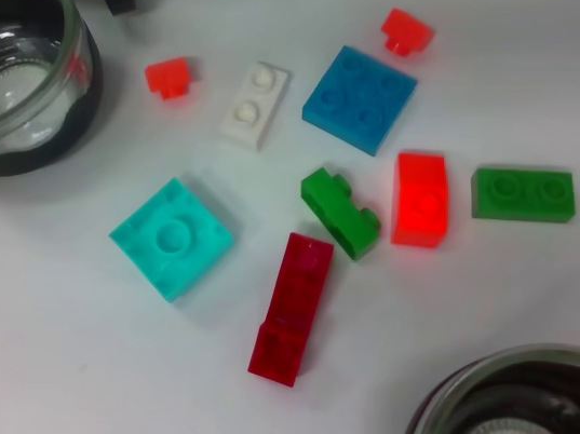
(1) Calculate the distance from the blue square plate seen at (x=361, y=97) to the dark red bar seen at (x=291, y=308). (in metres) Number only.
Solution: 0.08
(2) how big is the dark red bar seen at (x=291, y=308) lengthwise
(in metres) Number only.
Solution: 0.05
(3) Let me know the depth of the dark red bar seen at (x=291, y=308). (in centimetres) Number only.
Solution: 21
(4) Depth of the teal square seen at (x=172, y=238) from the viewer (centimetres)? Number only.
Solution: 23
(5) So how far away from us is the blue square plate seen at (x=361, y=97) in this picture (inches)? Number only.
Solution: 9
